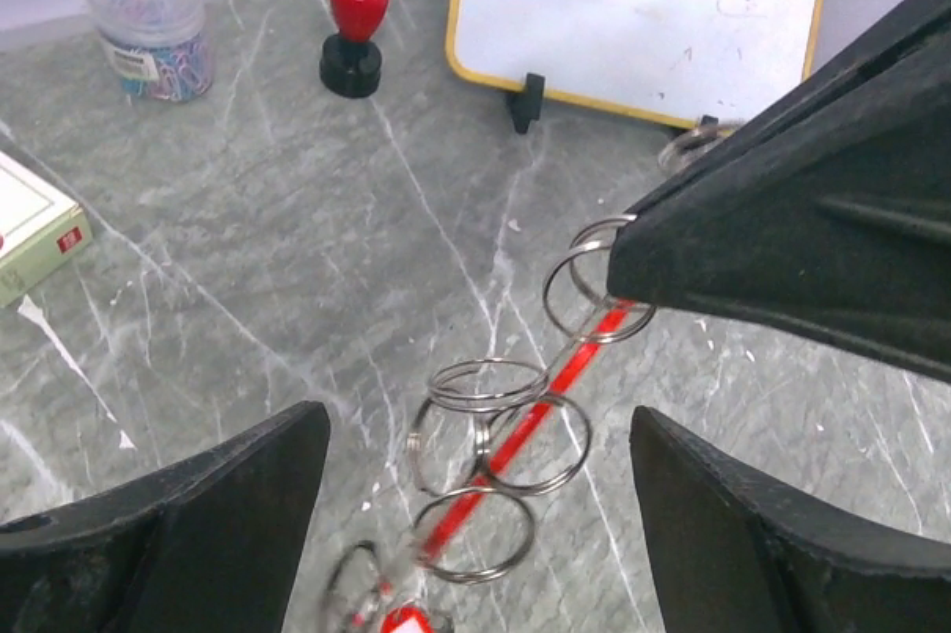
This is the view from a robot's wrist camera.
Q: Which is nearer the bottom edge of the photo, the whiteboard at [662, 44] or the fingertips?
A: the fingertips
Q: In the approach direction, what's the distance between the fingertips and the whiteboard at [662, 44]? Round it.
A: around 39 centimetres
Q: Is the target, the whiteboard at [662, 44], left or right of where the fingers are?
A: right
